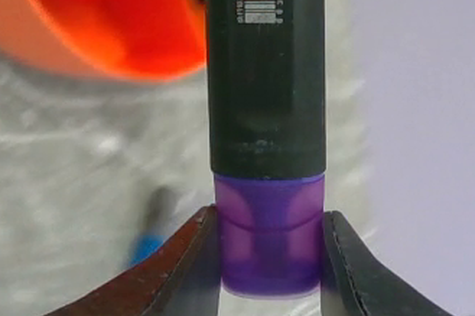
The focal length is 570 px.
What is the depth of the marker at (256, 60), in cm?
12.4
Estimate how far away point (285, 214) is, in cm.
13.0
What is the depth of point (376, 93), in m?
0.554
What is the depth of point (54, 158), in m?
0.338
